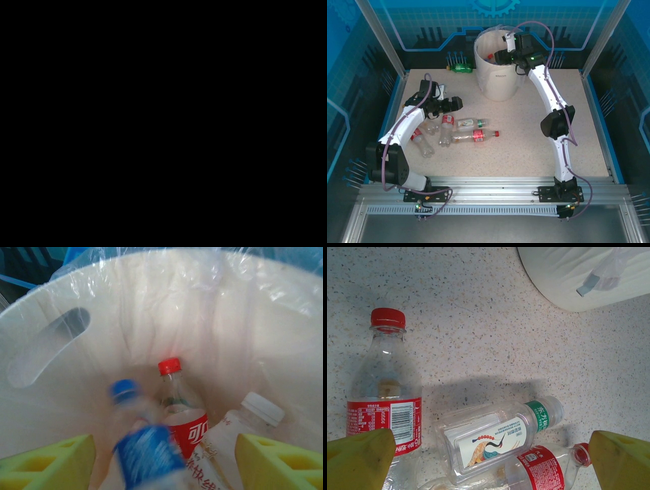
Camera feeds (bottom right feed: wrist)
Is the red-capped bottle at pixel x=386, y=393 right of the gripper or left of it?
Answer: Left
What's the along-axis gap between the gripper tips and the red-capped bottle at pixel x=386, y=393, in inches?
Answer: 2.6 inches
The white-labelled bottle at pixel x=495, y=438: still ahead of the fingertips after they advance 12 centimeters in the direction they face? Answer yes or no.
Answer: No
